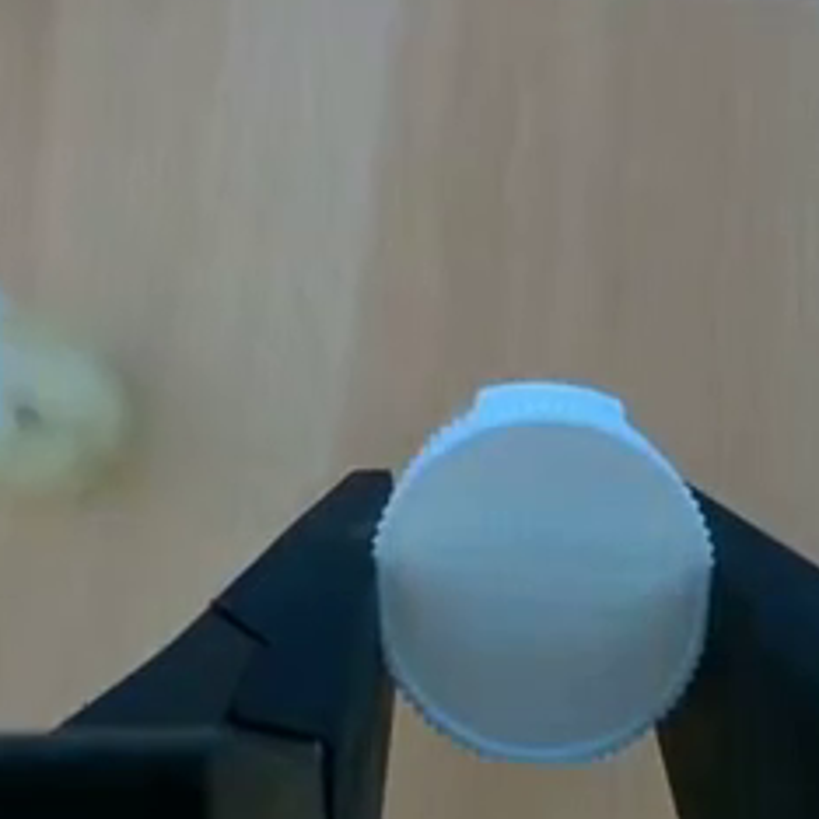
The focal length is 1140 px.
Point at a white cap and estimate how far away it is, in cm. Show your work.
Position in the image: (544, 540)
Edge pixels: (379, 572), (708, 572)
Span in pixels = 708 - 379 = 329 px
True span ≈ 2.5 cm
Depth = focal length * true span / span in pixels = 1140 * 2.5 / 329 = 8.7 cm
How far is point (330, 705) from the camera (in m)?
0.063
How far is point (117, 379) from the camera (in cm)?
17.2
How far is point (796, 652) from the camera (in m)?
0.069
